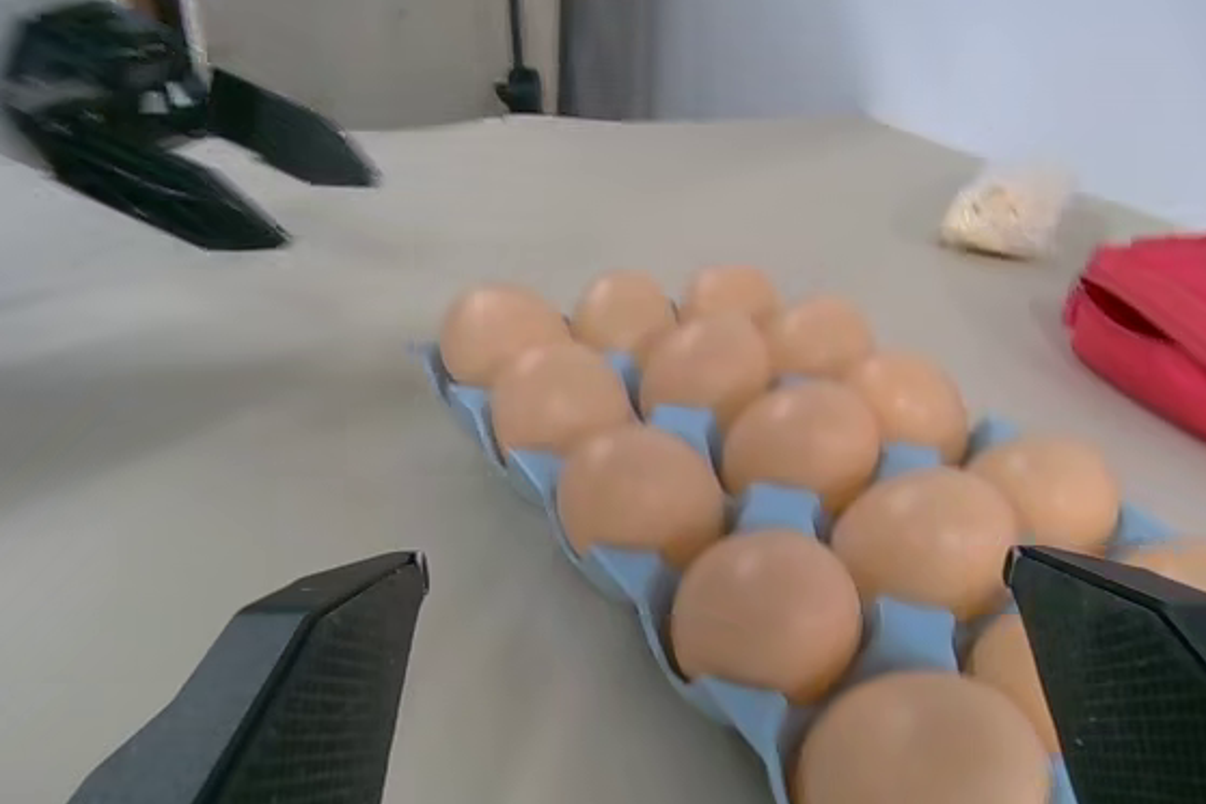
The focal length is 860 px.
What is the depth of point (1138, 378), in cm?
36.4
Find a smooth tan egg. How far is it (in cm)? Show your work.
Pixel: (764, 608)
Edge pixels: (678, 590), (859, 631)
Size in pixels = √((859 - 678)² + (631 - 590)²) = 186 px
Real size ≈ 4.0 cm
Depth = focal length × real size / size in pixels = 860 × 4.0 / 186 = 18.5 cm
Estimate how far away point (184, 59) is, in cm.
29.4
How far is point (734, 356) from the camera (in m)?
0.266
